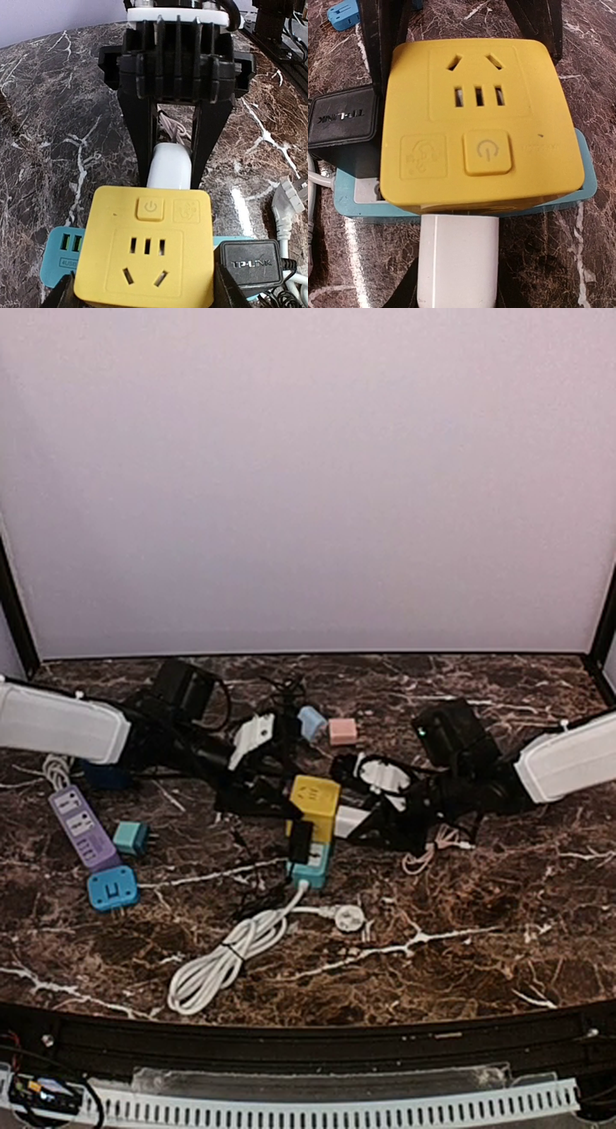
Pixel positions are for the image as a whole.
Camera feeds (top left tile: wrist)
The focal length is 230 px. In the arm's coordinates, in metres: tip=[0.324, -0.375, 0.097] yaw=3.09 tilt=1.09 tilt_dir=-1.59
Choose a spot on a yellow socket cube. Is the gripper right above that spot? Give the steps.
Yellow socket cube: at (144, 253)
Where the gripper would land: (131, 285)
Offset right in the image ≈ 0.006 m
Offset up in the image ≈ 0.013 m
Image right, in the arm's axes = (cos(yaw), sin(yaw)) = (cos(3.09), sin(3.09)) = (-0.999, 0.052)
Image up, in the arm's axes = (-sin(yaw), cos(yaw)) = (-0.052, -0.999)
Move = offset right · image right + offset up · image up = 0.006 · (-0.999, 0.052) + 0.013 · (-0.052, -0.999) = (-0.007, -0.013) m
Goal = tip + move = (0.324, -0.375) + (-0.007, -0.013) = (0.317, -0.388) m
Length of the move = √((-0.007)² + (-0.013)²) = 0.015 m
Lined up (within 0.02 m)? 0.015 < 0.02, so yes
